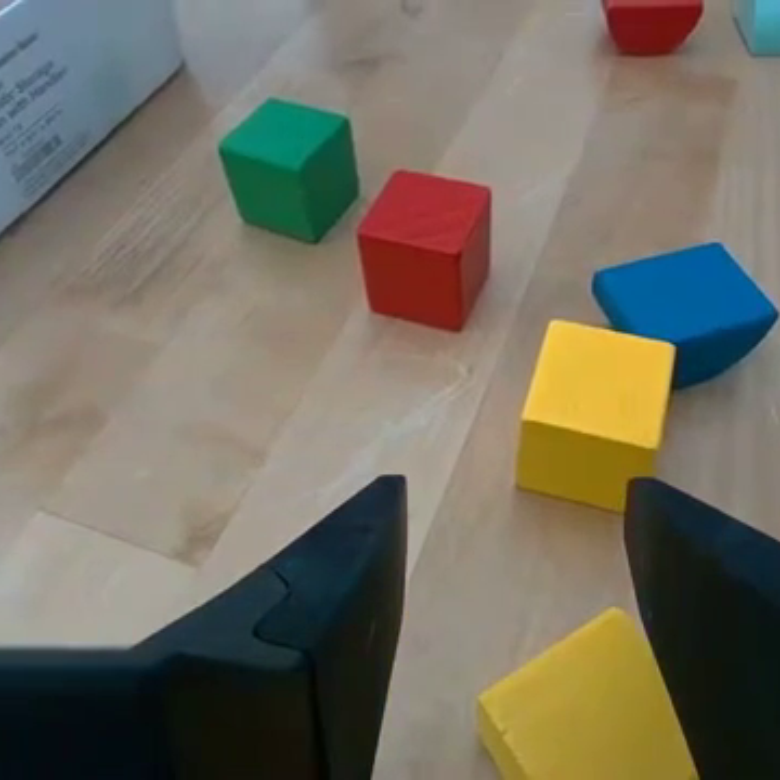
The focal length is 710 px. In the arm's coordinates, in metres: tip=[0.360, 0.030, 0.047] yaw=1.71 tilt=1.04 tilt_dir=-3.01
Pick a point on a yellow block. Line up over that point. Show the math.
Yellow block: at (586, 698)
Where the gripper would land: (497, 644)
Gap right in the image ≈ 0.011 m
Gap up in the image ≈ -0.020 m
Image right, in the arm's axes = (cos(yaw), sin(yaw)) = (cos(1.71), sin(1.71)) = (-0.139, 0.990)
Image up, in the arm's axes = (-sin(yaw), cos(yaw)) = (-0.990, -0.139)
Move = gap right * image right + gap up * image up = 0.011 * (-0.139, 0.990) + (-0.020) * (-0.990, -0.139) = (0.018, 0.014) m
Target = tip + move = (0.360, 0.030) + (0.018, 0.014) = (0.378, 0.044) m
Distance to move = sqrt(0.018^2 + 0.014^2) = 0.023 m
Lined up before moving (within 0.02 m)? 0.023 >= 0.02, so no
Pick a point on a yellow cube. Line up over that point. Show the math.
Yellow cube: at (596, 412)
Where the gripper would land: (497, 644)
Gap right in the image ≈ 0.020 m
Gap up in the image ≈ 0.038 m
Image right, in the arm's axes = (cos(yaw), sin(yaw)) = (cos(1.71), sin(1.71)) = (-0.139, 0.990)
Image up, in the arm's axes = (-sin(yaw), cos(yaw)) = (-0.990, -0.139)
Move = gap right * image right + gap up * image up = 0.020 * (-0.139, 0.990) + 0.038 * (-0.990, -0.139) = (-0.040, 0.015) m
Target = tip + move = (0.360, 0.030) + (-0.040, 0.015) = (0.320, 0.045) m
Distance to move = sqrt((-0.040)^2 + 0.015^2) = 0.043 m
Lined up before moving (within 0.02 m)? 0.043 >= 0.02, so no
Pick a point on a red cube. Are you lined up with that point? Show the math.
Red cube: at (425, 245)
Where the gripper would land: (497, 644)
Gap right in the image ≈ -0.017 m
Gap up in the image ≈ 0.091 m
Image right, in the arm's axes = (cos(yaw), sin(yaw)) = (cos(1.71), sin(1.71)) = (-0.139, 0.990)
Image up, in the arm's axes = (-sin(yaw), cos(yaw)) = (-0.990, -0.139)
Move = gap right * image right + gap up * image up = -0.017 * (-0.139, 0.990) + 0.091 * (-0.990, -0.139) = (-0.088, -0.029) m
Target = tip + move = (0.360, 0.030) + (-0.088, -0.029) = (0.272, 0.001) m
Distance to move = sqrt((-0.088)^2 + (-0.029)^2) = 0.093 m
Lined up (within 0.02 m)? 0.093 >= 0.02, so no
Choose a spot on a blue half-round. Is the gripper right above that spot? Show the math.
Blue half-round: at (687, 310)
Where the gripper would land: (497, 644)
Gap right in the image ≈ 0.050 m
Gap up in the image ≈ 0.074 m
Image right, in the arm's axes = (cos(yaw), sin(yaw)) = (cos(1.71), sin(1.71)) = (-0.139, 0.990)
Image up, in the arm's axes = (-sin(yaw), cos(yaw)) = (-0.990, -0.139)
Move = gap right * image right + gap up * image up = 0.050 * (-0.139, 0.990) + 0.074 * (-0.990, -0.139) = (-0.080, 0.039) m
Target = tip + move = (0.360, 0.030) + (-0.080, 0.039) = (0.280, 0.069) m
Distance to move = sqrt((-0.080)^2 + 0.039^2) = 0.089 m
Lined up (within 0.02 m)? 0.089 >= 0.02, so no
